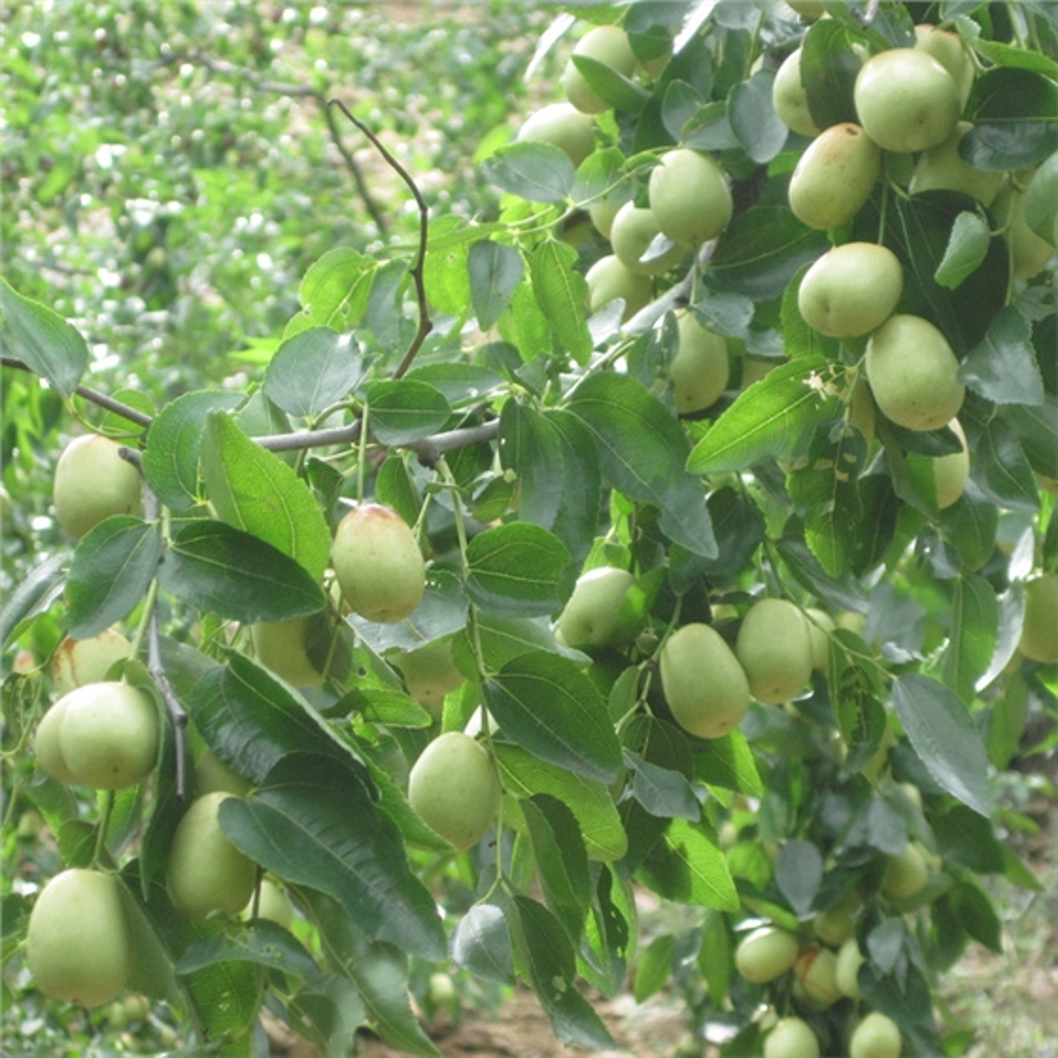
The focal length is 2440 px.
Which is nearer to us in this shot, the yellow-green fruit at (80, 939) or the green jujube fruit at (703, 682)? The yellow-green fruit, it seems.
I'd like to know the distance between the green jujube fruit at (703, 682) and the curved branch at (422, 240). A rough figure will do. It's about 15 centimeters.
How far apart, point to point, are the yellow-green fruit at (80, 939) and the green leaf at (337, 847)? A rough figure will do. Approximately 6 centimeters.
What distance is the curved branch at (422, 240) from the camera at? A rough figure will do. Its depth is about 67 centimeters.
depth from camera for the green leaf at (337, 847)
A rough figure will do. Roughly 57 centimeters from the viewpoint.
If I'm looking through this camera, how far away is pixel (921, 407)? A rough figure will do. That's 66 centimeters.
